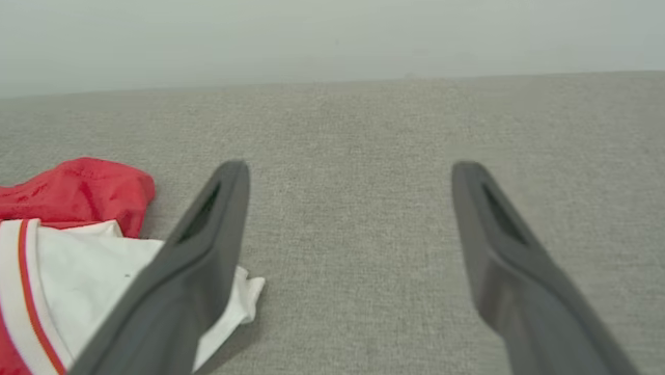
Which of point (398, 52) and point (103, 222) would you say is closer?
point (103, 222)

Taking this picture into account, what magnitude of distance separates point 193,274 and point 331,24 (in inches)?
23.13

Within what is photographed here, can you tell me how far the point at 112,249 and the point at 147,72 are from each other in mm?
487

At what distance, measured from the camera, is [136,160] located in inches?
15.63

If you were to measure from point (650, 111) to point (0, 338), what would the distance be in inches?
17.90

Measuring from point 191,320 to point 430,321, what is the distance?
201mm

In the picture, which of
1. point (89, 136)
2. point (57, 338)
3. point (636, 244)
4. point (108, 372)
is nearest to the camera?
point (108, 372)

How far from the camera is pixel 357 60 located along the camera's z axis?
2.147ft

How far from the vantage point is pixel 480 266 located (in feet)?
0.292

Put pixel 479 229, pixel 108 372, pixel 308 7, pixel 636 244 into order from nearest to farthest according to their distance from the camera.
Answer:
pixel 108 372
pixel 479 229
pixel 636 244
pixel 308 7

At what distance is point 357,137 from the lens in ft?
1.294

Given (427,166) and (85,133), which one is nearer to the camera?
(427,166)

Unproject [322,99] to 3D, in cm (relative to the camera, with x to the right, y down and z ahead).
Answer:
(-1.0, -8.1, 45.8)

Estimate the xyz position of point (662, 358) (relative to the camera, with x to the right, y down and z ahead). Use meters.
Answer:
(0.154, 0.080, 0.238)

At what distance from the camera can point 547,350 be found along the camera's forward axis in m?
0.071

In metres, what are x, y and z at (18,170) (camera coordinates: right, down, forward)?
(-0.249, -0.014, 0.404)

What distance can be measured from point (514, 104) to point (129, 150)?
31.8 centimetres

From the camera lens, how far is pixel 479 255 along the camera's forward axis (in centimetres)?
8.9

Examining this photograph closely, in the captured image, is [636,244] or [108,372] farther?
[636,244]

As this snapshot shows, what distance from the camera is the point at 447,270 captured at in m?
0.284

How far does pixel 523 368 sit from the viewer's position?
7.6 centimetres

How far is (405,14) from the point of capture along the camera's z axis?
0.608 m

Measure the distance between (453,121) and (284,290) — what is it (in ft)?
0.663
